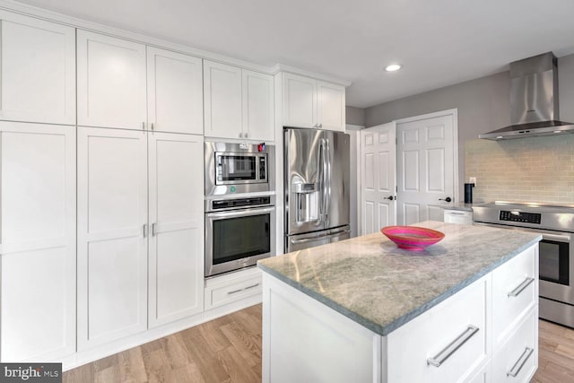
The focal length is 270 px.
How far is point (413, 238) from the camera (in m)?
1.445
